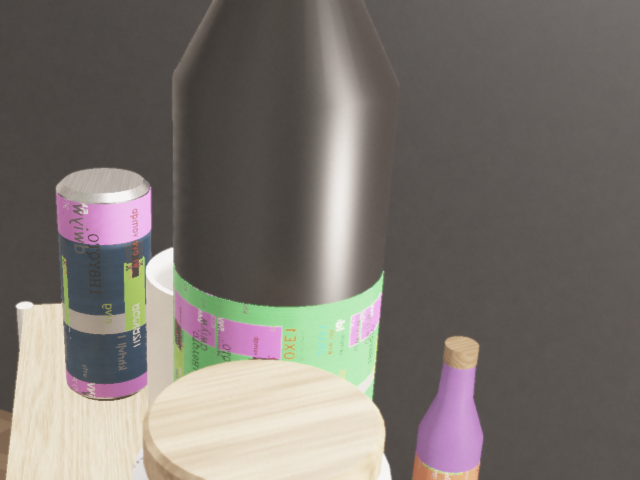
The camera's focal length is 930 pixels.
From where this photo was taken, how far away is the can located at (104,280)? (in mm) Just the number.
531

From where this photo was taken, how far away is the bottle located at (451,420)? (in mm) Just the number.
836

From where this photo was taken, how far away is the spot at (43,107)? (in mm) Just the number.
1273

From where this photo was taken, how far away is the spot at (284,303)? (in mm) Just the number.
350

From where this photo was taken, how far away is the spot at (550,205)? (in mm) Just the number.
1032

